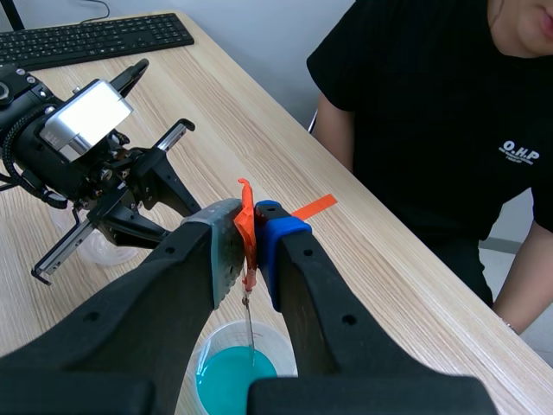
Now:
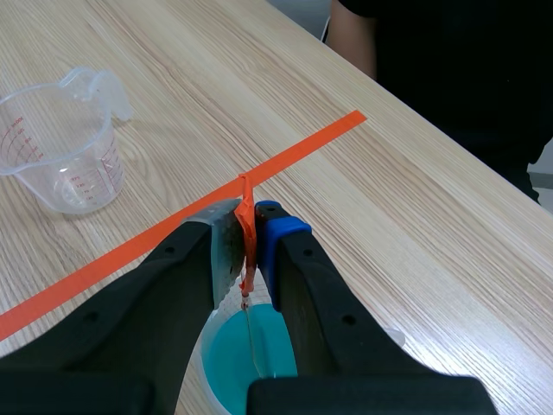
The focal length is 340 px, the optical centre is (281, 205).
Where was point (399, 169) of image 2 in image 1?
[357, 246]
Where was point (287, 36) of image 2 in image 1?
[281, 126]
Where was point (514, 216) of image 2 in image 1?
[443, 290]
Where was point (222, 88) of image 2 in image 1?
[226, 168]
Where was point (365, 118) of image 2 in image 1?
[336, 201]
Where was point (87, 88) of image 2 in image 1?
hidden
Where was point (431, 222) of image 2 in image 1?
[376, 291]
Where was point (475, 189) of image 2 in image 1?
[415, 266]
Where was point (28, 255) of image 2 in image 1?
[68, 294]
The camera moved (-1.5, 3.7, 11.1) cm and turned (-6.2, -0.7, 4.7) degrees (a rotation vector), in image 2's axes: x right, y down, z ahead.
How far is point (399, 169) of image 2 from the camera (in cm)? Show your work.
In image 1: (357, 246)
Lens distortion: small
With the camera's turn undone = (357, 246) rotated by (6.2, 0.7, -4.7) degrees = (362, 203)
Disparity in x = 362 − 399 = -37 px
Pixels from centre = 362 − 281 = 81 px
Depth = (focal length × move right − pixels from centre × move ahead) / disparity = (340 × (-1.5) − 81 × 11.1) / (-37) = (-510 − 899.1) / (-37) = -1409.1 / (-37) = 38.1 cm
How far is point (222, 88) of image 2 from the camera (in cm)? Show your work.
In image 1: (226, 168)
Lens distortion: small
With the camera's turn undone = (226, 168) rotated by (6.2, 0.7, -4.7) degrees = (225, 135)
Disparity in y = 135 − 88 = 47 px
Pixels from centre = 135 − 205 = -70 px
Depth = (focal length × move down − pixels from centre × move ahead) / disparity = (340 × 3.7 − (-70) × 11.1) / 47 = (1258 − (-777)) / 47 = 2035 / 47 = 43.3 cm
